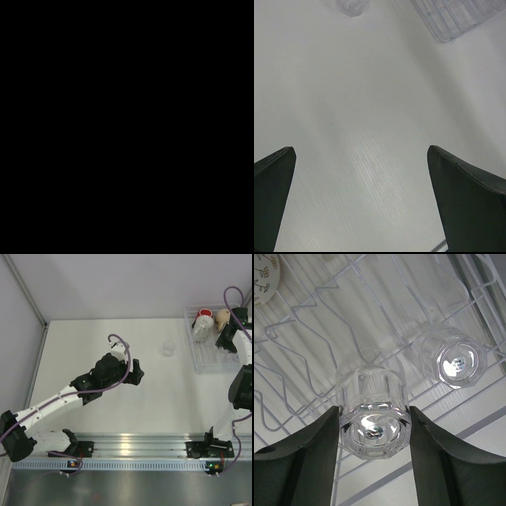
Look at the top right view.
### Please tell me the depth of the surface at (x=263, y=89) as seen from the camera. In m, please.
0.332 m

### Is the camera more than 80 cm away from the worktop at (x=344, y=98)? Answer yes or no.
no

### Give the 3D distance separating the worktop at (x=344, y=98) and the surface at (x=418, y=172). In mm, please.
174 mm

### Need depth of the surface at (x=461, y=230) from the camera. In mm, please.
103 mm

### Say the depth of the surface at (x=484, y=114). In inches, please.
18.8 in

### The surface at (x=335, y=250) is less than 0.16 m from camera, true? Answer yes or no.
no

